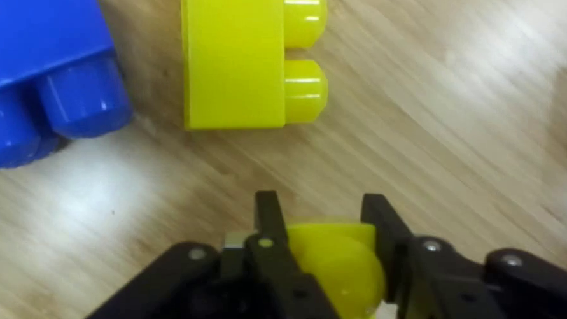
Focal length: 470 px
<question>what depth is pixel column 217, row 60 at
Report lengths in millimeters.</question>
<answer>176 millimeters</answer>
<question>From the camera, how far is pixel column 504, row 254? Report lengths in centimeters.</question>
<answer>12.7 centimeters</answer>
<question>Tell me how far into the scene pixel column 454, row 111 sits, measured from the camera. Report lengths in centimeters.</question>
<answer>23.8 centimeters</answer>
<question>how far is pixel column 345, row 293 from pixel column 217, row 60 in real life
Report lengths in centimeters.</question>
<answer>9.6 centimeters</answer>
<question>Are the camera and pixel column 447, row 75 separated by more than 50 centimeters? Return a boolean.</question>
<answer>false</answer>
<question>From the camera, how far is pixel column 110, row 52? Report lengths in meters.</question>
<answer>0.142 meters</answer>
